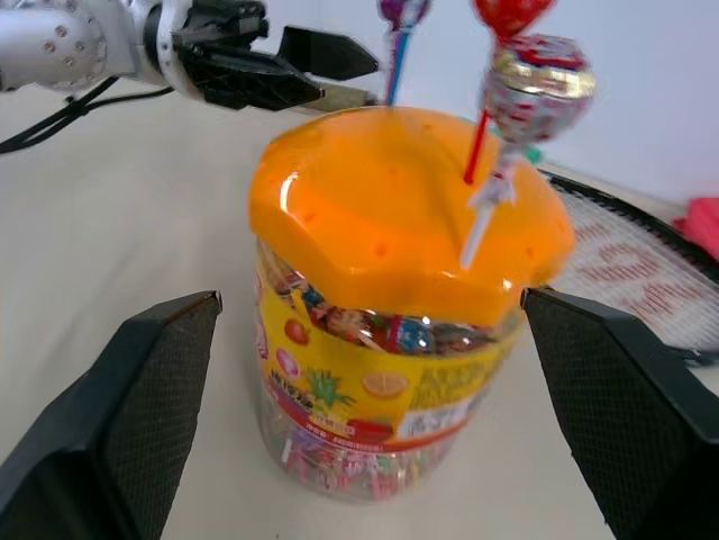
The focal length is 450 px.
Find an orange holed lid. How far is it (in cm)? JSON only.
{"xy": [361, 196], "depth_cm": 16.9}
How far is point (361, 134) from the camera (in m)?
0.194
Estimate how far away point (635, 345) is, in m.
0.068
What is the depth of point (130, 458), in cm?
6.1
